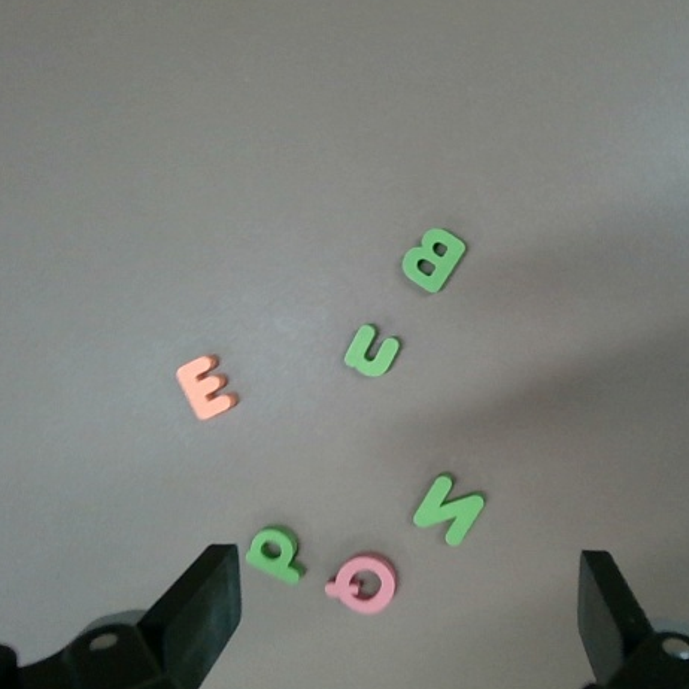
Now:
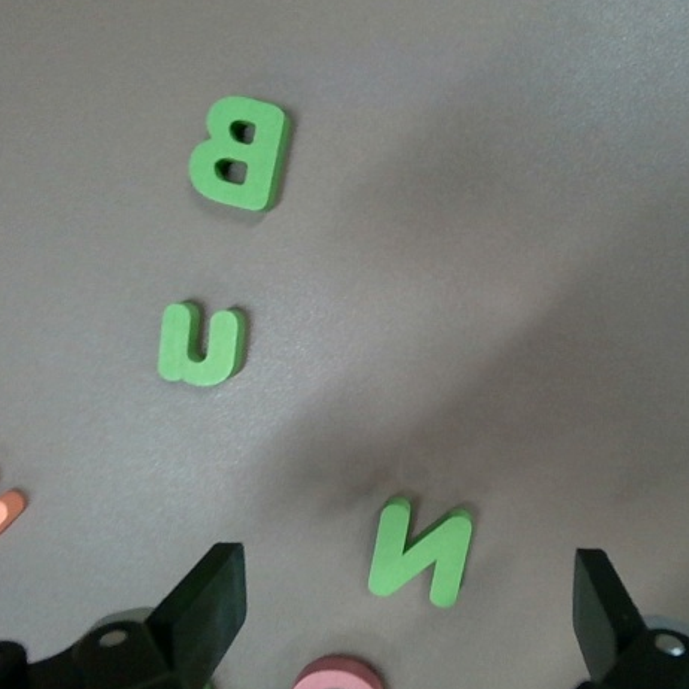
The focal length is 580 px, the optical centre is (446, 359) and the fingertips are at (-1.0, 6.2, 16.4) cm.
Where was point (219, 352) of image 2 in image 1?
[382, 359]
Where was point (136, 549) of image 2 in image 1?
[287, 452]
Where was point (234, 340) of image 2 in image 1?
[393, 355]
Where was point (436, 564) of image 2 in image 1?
[456, 519]
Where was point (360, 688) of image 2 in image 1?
[386, 574]
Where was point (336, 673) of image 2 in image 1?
[375, 561]
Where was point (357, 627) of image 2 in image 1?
[395, 540]
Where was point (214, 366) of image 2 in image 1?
[375, 365]
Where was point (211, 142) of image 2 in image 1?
[419, 249]
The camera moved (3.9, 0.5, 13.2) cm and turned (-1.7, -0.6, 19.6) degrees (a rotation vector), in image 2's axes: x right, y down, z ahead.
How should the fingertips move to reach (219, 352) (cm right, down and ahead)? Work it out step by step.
Match in image 1: (382, 359)
Lens distortion: small
Without the rotation = (382, 359) rotated by (1.7, 0.6, -19.6) degrees = (389, 363)
Disparity in x = 389 - 219 = 170 px
Pixels from centre = 389 - 446 = -57 px
Depth = (focal length × move right - pixels from centre × move ahead) / disparity = (580 × 3.9 - (-57) × 13.2) / 170 = (2262 - (-752.4)) / 170 = 3014.4 / 170 = 17.7 cm
Right of the camera = (x - centre x) × depth / focal length = (219 - 446) × 17.7 / 580 = -6.9 cm
Down from the camera = (y - centre y) × depth / focal length = (352 - 359) × 17.7 / 580 = -0.2 cm
Offset = (right, down, depth) - fingertips = (-6.9, -0.2, 17.7) - (-1.0, 6.2, 16.4) = (-5.9, -6.4, 1.3) cm
Between the fingers? no
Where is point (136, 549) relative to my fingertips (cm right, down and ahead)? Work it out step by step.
Match in image 1: (287, 452)
Lens distortion: small
Without the rotation = (287, 452) rotated by (1.7, 0.6, -19.6) degrees = (331, 481)
Disparity in x = 331 - 136 = 195 px
Pixels from centre = 331 - 446 = -115 px
Depth = (focal length × move right - pixels from centre × move ahead) / disparity = (580 × 3.9 - (-115) × 13.2) / 195 = (2262 - (-1518)) / 195 = 3780 / 195 = 19.4 cm
Right of the camera = (x - centre x) × depth / focal length = (136 - 446) × 19.4 / 580 = -10.4 cm
Down from the camera = (y - centre y) × depth / focal length = (549 - 359) × 19.4 / 580 = 6.4 cm
Offset = (right, down, depth) - fingertips = (-10.4, 6.4, 19.4) - (-1.0, 6.2, 16.4) = (-9.4, 0.2, 3.0) cm
Between the fingers? no
